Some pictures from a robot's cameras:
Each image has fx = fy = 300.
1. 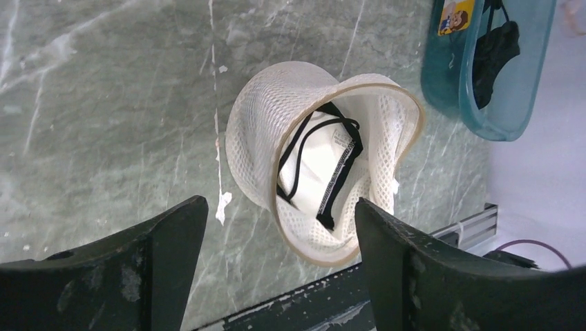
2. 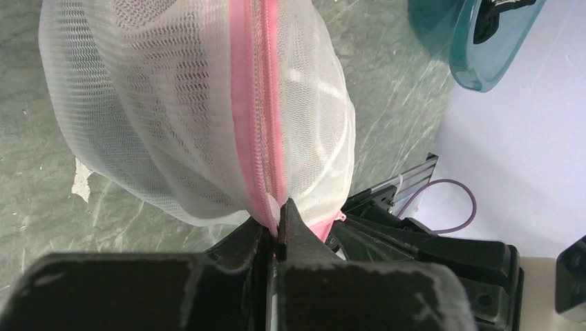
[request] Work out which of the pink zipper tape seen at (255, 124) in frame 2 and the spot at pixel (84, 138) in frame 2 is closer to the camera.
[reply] The pink zipper tape seen at (255, 124) in frame 2.
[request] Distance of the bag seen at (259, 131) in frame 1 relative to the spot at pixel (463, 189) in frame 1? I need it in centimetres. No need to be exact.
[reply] Approx. 53 cm.
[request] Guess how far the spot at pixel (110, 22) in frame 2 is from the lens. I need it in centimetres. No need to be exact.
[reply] Approx. 10 cm.
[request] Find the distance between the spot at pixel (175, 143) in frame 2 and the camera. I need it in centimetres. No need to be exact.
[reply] Approx. 11 cm.
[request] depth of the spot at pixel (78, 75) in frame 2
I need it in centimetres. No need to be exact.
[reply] Approx. 11 cm.
